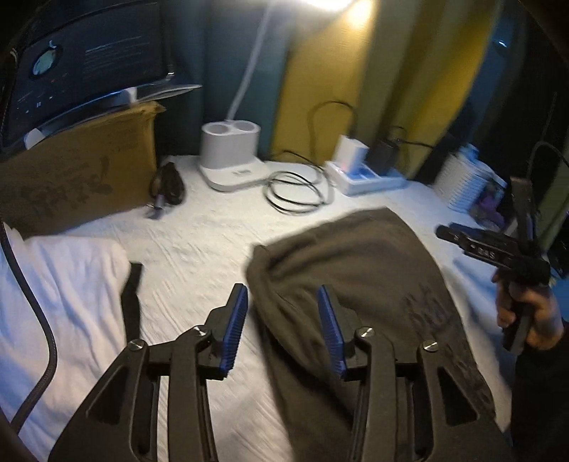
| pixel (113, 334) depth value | 4.8 in |
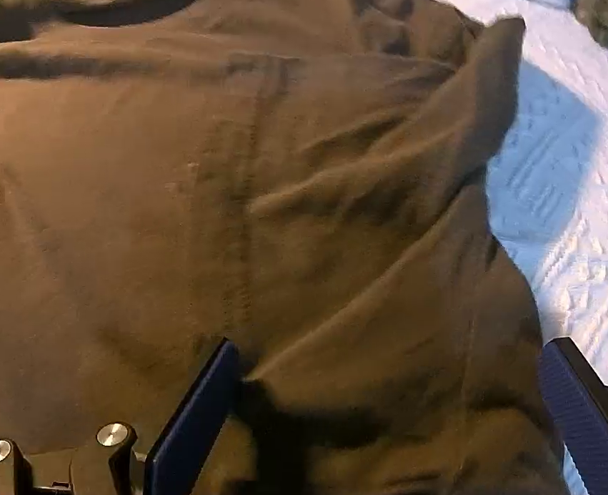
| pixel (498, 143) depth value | 6.1 in |
